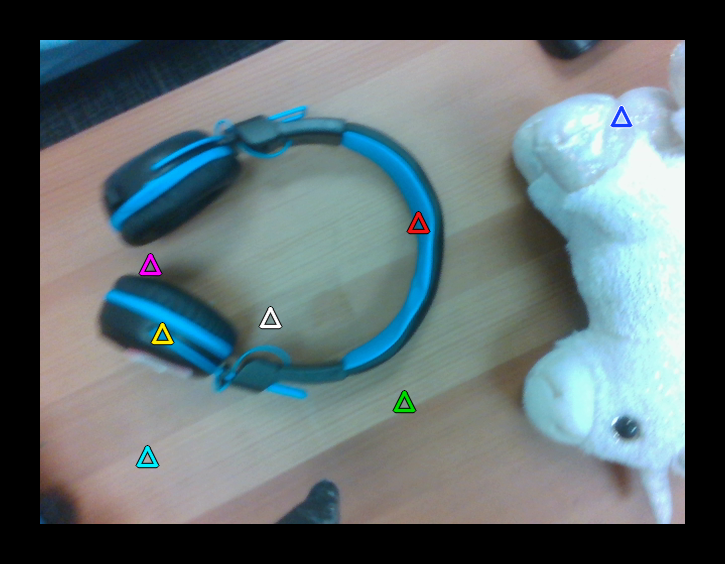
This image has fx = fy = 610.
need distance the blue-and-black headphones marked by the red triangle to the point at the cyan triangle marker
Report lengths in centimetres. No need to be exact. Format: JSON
{"value_cm": 19}
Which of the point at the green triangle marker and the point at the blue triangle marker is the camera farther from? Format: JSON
{"value": "point at the green triangle marker"}
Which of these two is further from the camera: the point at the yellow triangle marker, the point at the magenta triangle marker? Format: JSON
{"value": "point at the magenta triangle marker"}
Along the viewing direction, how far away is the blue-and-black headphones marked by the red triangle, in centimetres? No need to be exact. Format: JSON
{"value_cm": 31}
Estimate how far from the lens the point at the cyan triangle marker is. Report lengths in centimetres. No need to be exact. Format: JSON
{"value_cm": 33}
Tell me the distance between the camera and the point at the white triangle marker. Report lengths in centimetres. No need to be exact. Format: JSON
{"value_cm": 33}
